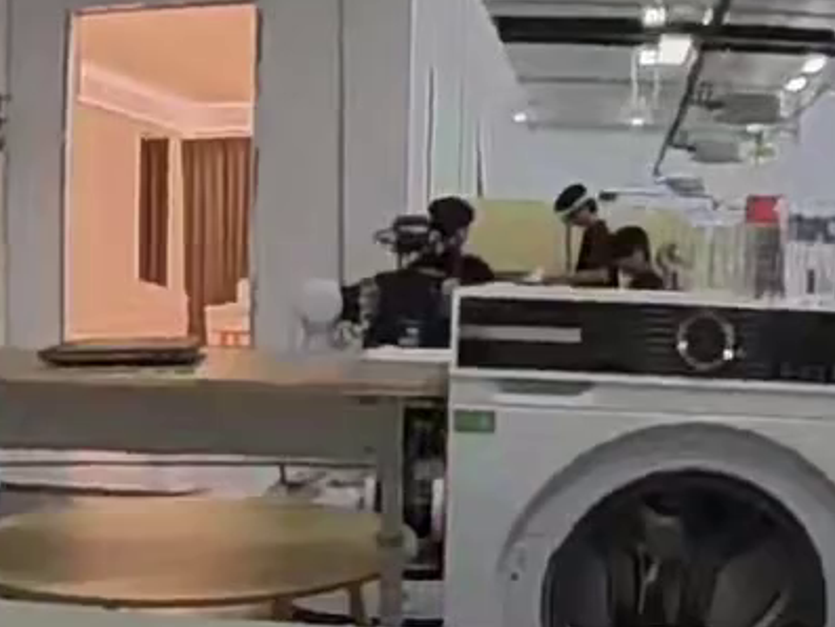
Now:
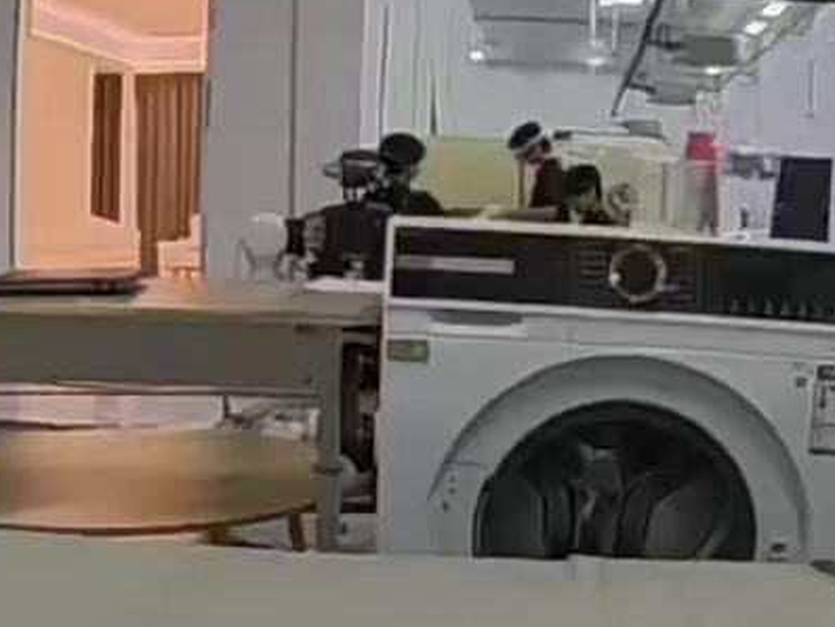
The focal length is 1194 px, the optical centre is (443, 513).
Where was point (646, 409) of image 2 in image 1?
[715, 476]
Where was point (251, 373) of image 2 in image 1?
[307, 440]
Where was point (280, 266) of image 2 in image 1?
[335, 333]
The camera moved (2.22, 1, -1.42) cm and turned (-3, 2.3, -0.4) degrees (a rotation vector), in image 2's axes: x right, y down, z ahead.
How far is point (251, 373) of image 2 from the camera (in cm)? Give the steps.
Same point in image 1: (307, 440)
Lens distortion: small
Without the rotation = (307, 440) rotated by (3, -2.3, 0.4) degrees = (258, 375)
Shift in x = 258 - 251 = 7 px, too small to triangulate
Depth by eye: about 159.5 cm
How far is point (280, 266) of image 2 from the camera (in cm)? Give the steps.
Same point in image 1: (335, 333)
Lens distortion: small
Without the rotation = (335, 333) rotated by (3, -2.3, 0.4) degrees = (287, 267)
Shift in x = 287 - 280 = 7 px, too small to triangulate
Depth by eye: about 282.3 cm
